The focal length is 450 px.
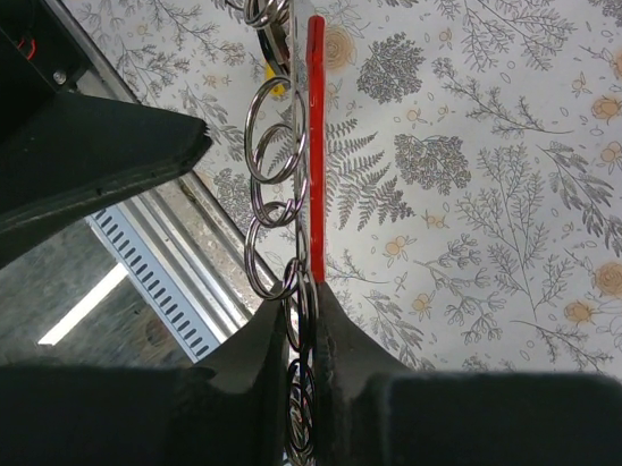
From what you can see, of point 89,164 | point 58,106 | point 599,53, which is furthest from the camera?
point 599,53

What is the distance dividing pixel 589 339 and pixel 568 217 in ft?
0.36

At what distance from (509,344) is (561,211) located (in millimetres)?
126

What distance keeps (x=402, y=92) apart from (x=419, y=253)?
5.82 inches

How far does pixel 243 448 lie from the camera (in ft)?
0.15

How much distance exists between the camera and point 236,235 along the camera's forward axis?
1.485 feet

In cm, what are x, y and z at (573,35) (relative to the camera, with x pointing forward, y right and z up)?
(36.7, 21.8, 16.4)

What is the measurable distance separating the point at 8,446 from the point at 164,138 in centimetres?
9.5

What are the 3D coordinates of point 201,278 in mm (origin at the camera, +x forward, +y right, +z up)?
(465, -115, -48)

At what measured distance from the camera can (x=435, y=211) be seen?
40.6 cm

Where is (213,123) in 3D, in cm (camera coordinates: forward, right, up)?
(44.6, -9.8, 11.1)

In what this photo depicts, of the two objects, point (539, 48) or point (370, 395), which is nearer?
point (370, 395)

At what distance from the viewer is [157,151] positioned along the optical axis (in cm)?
11.3

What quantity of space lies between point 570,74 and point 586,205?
11.1cm

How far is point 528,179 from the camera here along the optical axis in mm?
386

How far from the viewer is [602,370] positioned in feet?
1.27

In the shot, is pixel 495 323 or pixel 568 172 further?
pixel 495 323

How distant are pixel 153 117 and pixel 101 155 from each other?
0.057 feet

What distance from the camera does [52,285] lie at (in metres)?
0.51

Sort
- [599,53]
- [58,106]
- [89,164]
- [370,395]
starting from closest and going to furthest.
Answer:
[370,395] → [89,164] → [58,106] → [599,53]

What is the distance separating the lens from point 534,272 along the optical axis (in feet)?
1.29

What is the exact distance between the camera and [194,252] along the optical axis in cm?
46.4
